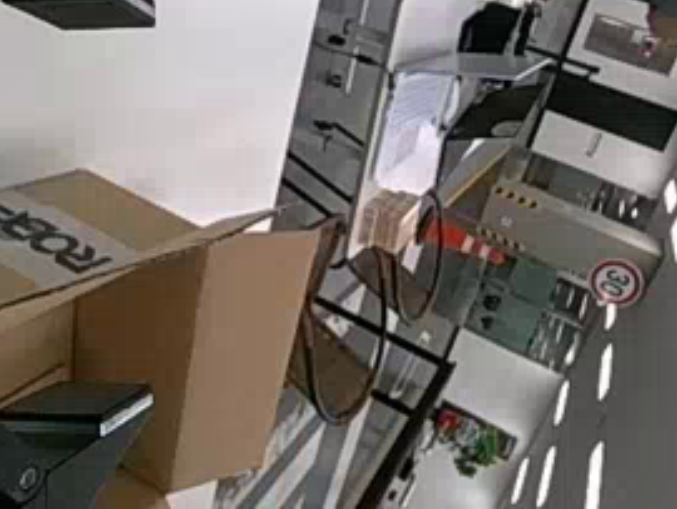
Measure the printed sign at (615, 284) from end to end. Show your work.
True span ≈ 43.9 cm
Edge pixels: (590, 284), (643, 284)
Span in pixels = 643 - 590 = 53 px
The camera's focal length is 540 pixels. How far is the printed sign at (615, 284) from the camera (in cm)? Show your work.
Distance from the camera = focal length * true span / span in pixels = 540 * 43.9 / 53 = 447.3 cm
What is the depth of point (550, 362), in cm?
1016.0
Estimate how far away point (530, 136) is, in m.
9.975
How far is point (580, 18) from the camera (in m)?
9.196
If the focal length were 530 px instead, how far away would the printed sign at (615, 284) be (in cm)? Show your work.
Distance from the camera = focal length * true span / span in pixels = 530 * 43.9 / 53 = 439.0 cm
